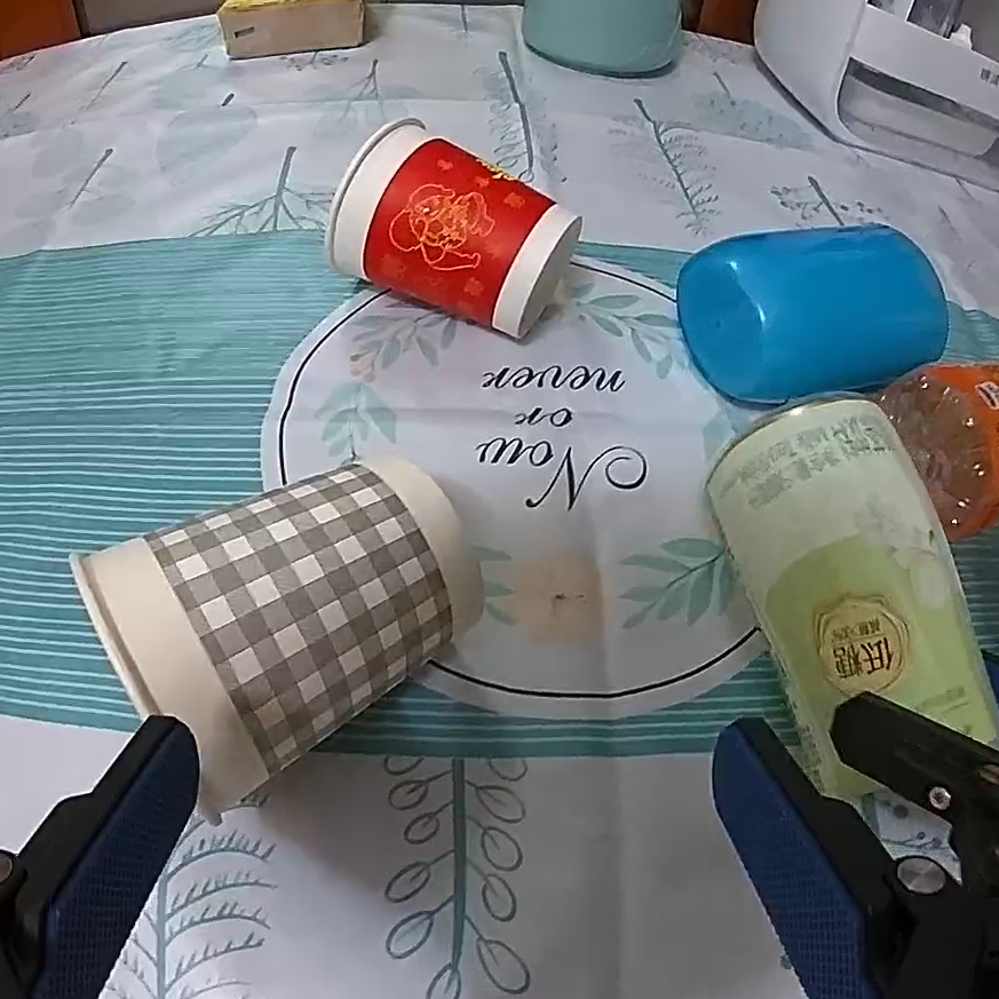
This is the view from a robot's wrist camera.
> From the camera's view, which side of the red paper cup @ <428, 222> should I push, left or right, to slide it toward the grey checked paper cup @ <276, 616>?
right
> Which side should I shove the blue plastic cup @ <784, 316> from, left or right, so it slides out of the frame across the more distant side edge?
right
> If the picture were rotated 90 degrees clockwise, would the blue plastic cup @ <784, 316> appear above or below the red paper cup @ <428, 222>?
below
> A time-of-flight sensor at the camera times light round trips. Which gives the shorter round trip: the red paper cup @ <428, 222> or the grey checked paper cup @ <276, 616>?
the grey checked paper cup
